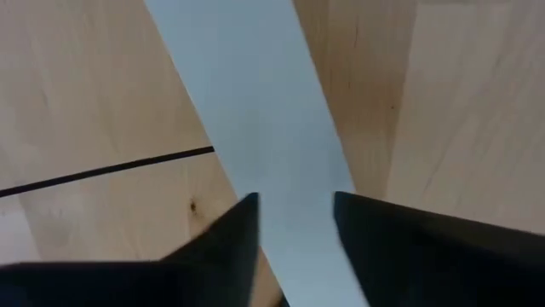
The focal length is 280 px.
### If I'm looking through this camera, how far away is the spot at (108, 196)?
approx. 18.9 cm

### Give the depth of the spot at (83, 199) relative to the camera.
approx. 19.2 cm

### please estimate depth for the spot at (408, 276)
approx. 7.2 cm

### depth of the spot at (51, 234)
approx. 20.7 cm

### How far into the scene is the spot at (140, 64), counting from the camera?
approx. 15.1 cm

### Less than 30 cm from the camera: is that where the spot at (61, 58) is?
yes

